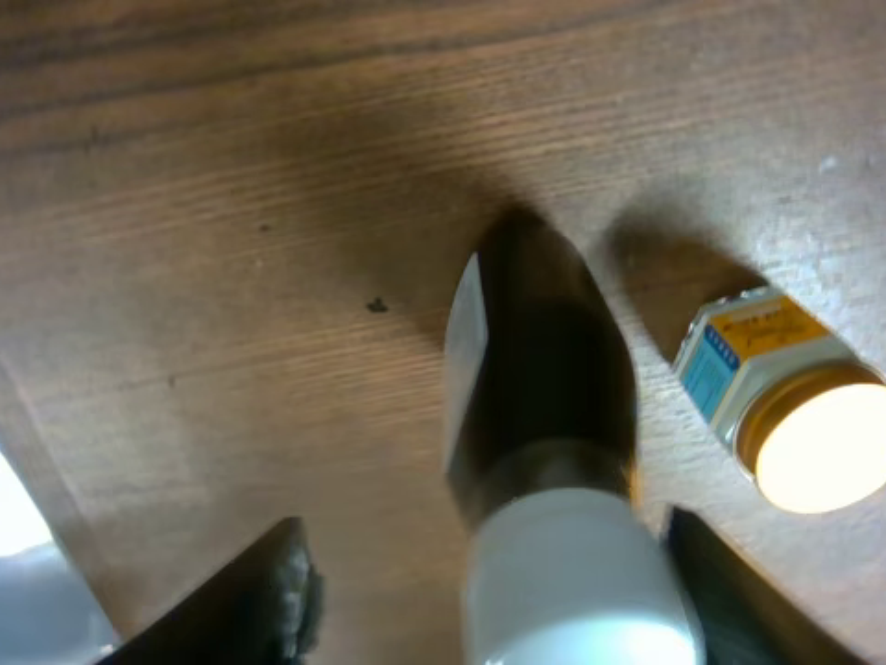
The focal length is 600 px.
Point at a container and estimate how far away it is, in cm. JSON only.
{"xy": [813, 422], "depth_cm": 13.7}
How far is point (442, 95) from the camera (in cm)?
14.5
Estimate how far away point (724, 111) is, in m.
0.151
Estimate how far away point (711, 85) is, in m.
0.148
